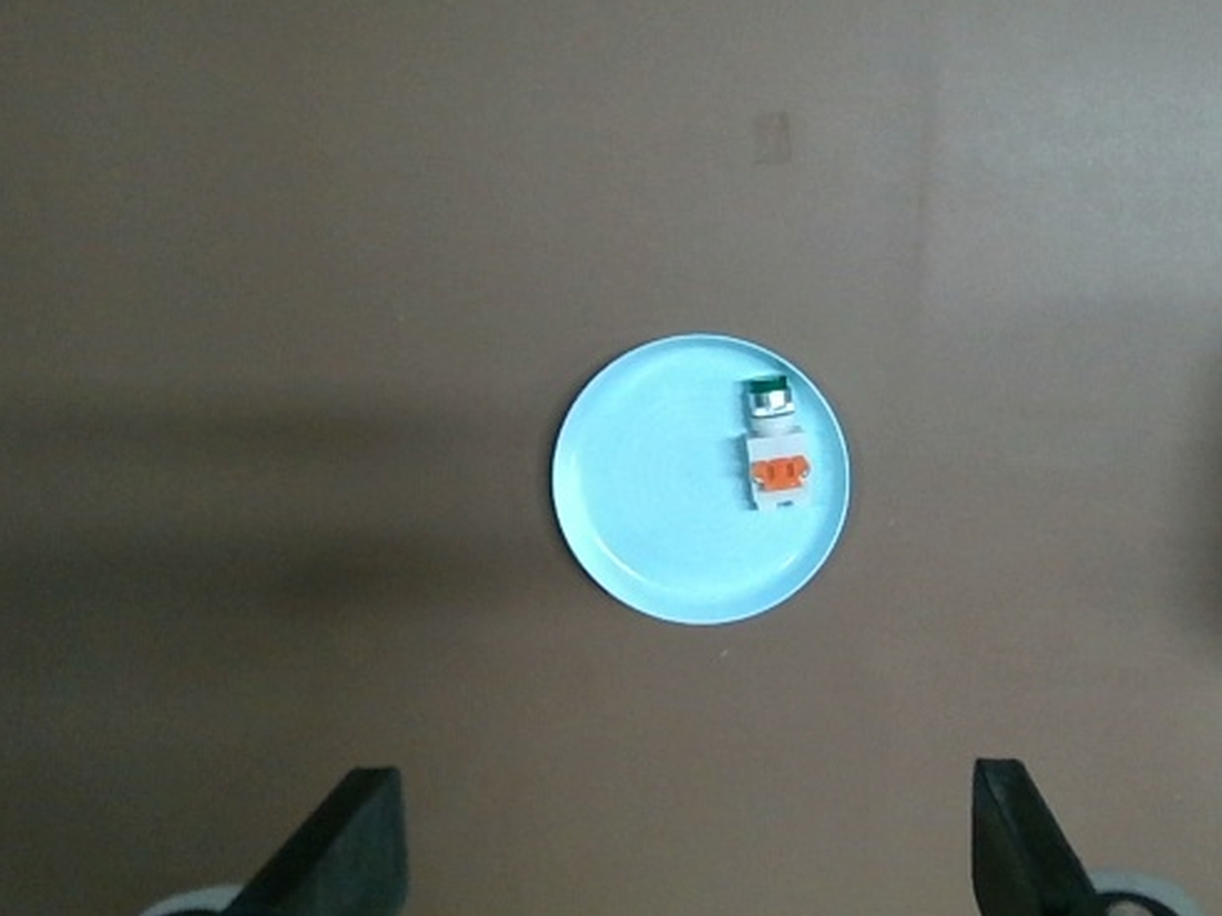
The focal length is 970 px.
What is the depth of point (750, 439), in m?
0.59
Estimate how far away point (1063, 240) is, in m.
0.60
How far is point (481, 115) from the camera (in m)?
0.58
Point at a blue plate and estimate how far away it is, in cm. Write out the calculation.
Pixel: (660, 511)
Endpoints: (551, 479), (849, 479)
Size in the image = 849 - 551 = 298 px
Actual size: about 18.8 cm
Depth = focal length * actual size / size in the image = 970 * 18.8 / 298 = 61.2 cm
